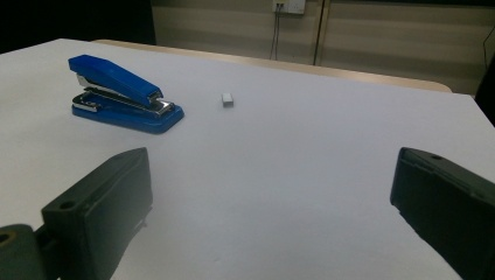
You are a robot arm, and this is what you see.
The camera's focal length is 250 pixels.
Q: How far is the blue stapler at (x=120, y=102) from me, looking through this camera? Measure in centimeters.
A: Roughly 27.9 cm from the viewpoint.
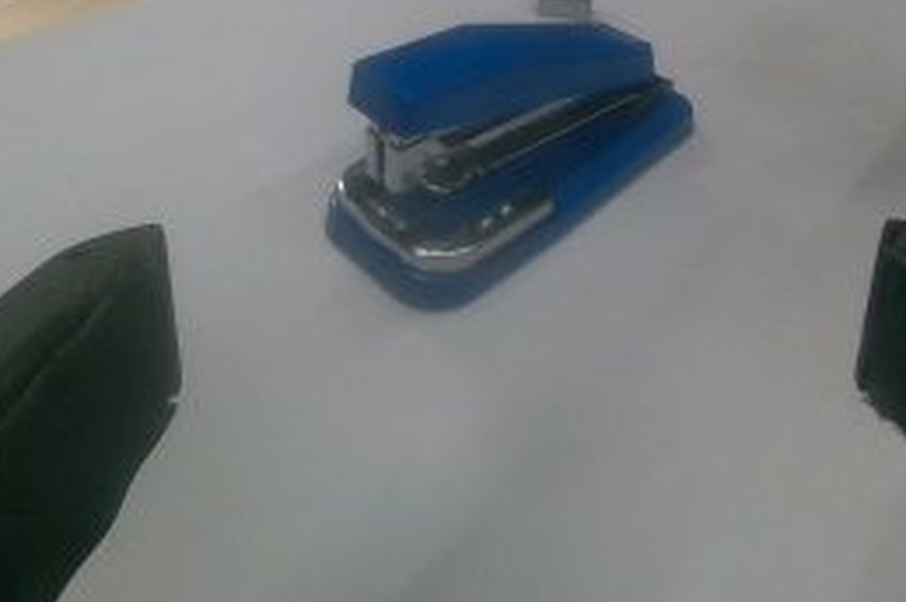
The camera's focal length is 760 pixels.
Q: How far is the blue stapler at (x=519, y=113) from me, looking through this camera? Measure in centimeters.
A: Roughly 22.2 cm from the viewpoint.
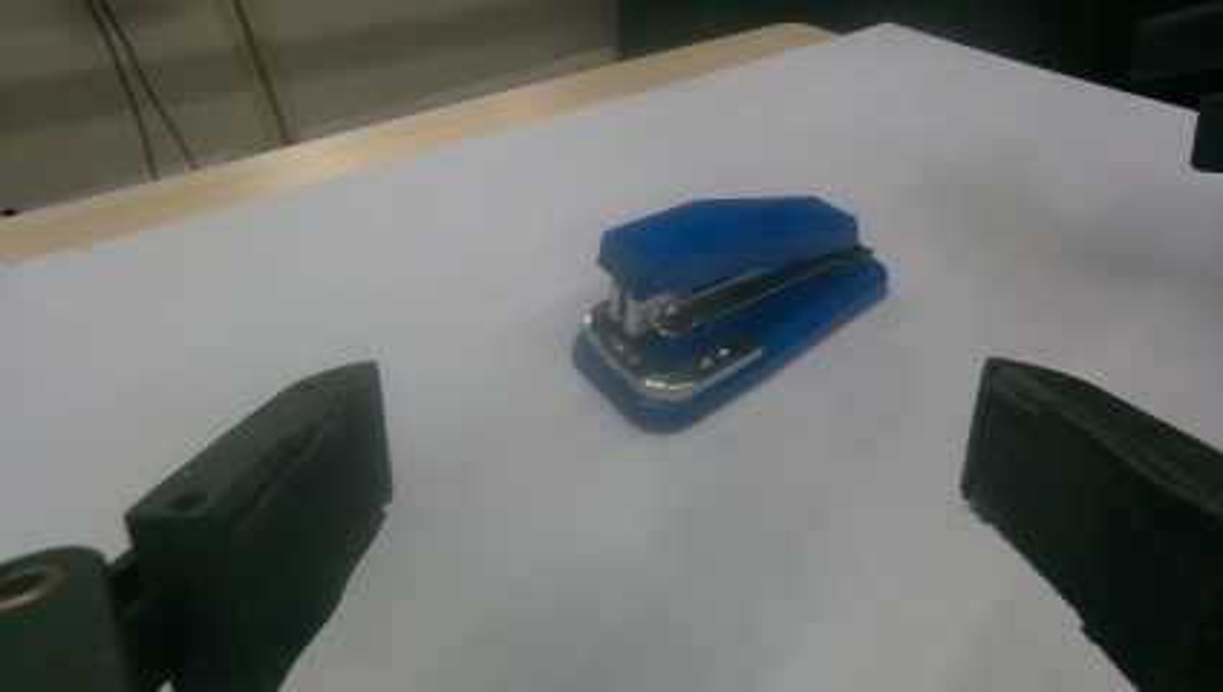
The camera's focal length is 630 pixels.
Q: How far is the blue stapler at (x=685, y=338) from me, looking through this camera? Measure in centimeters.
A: Roughly 21.5 cm from the viewpoint.
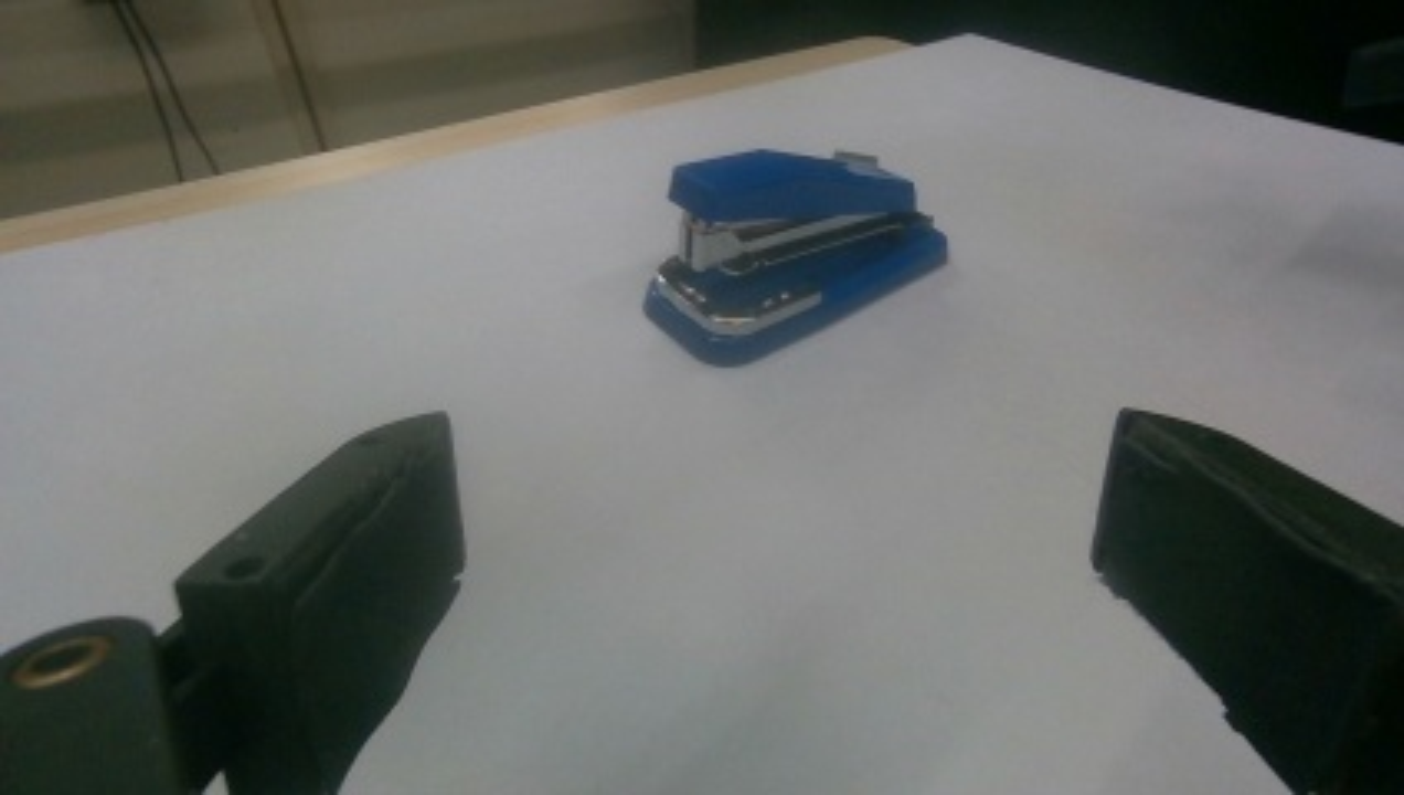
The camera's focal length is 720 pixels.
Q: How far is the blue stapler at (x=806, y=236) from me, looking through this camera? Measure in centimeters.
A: Roughly 28.0 cm from the viewpoint.
